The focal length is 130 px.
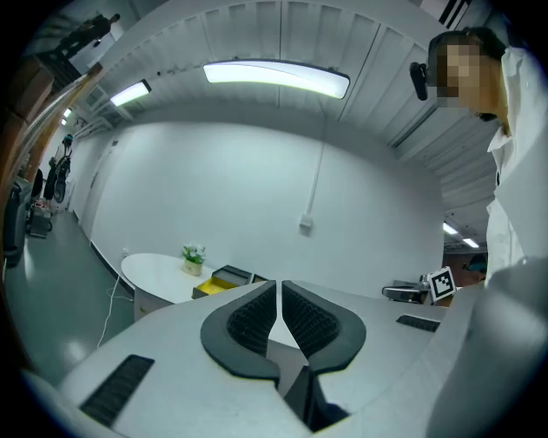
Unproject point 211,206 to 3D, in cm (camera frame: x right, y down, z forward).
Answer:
(-52.3, -10.1, 103.2)

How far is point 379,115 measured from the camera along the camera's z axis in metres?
0.910

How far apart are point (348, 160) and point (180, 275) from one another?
159.1 centimetres

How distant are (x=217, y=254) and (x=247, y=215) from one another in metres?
0.387

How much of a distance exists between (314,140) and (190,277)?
1499 mm

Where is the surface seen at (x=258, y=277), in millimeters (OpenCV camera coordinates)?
(-100, 378, 792)

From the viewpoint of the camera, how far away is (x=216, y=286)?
2.174ft

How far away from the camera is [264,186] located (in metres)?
1.058

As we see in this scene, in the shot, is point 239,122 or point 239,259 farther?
point 239,122

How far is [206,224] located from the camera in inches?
39.60

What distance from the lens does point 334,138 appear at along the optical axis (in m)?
1.140

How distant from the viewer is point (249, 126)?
117.9 cm

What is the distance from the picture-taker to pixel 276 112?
3.979 ft

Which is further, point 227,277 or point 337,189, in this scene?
point 337,189

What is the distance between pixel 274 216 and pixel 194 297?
2.423ft

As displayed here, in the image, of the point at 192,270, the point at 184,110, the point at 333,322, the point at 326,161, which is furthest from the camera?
the point at 184,110

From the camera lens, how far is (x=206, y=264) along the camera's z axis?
3.098ft

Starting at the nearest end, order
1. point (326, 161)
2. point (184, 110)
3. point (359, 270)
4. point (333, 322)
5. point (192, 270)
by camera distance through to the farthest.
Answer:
point (333, 322)
point (192, 270)
point (359, 270)
point (326, 161)
point (184, 110)

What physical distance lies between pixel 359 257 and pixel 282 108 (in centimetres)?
170.7

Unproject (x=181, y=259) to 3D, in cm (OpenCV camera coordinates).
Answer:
(-68.5, 30.2, 82.8)

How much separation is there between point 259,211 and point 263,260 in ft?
1.255

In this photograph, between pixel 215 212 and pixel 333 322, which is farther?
pixel 215 212

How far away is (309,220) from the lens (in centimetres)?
96.5
